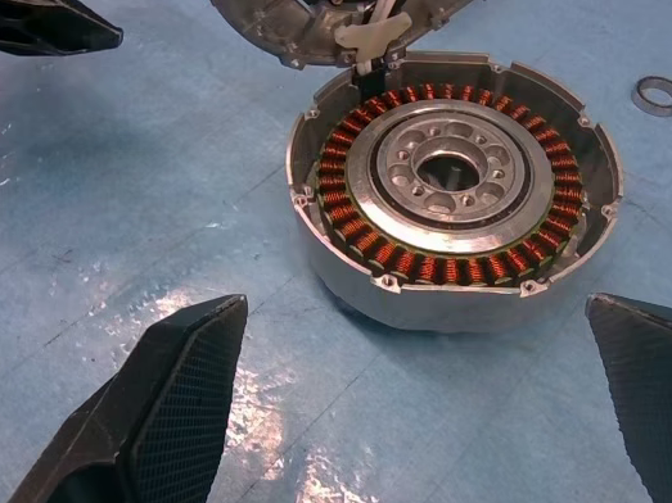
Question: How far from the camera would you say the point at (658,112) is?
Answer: The depth is 8.1 inches.

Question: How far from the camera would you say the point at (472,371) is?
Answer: The depth is 6.0 inches.

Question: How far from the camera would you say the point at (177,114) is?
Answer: The depth is 8.4 inches.

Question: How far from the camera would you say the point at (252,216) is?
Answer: The depth is 7.3 inches.

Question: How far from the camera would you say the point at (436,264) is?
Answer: The depth is 5.6 inches.

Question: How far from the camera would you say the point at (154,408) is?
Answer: The depth is 2.6 inches.

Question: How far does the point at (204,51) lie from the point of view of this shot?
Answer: The depth is 9.1 inches.

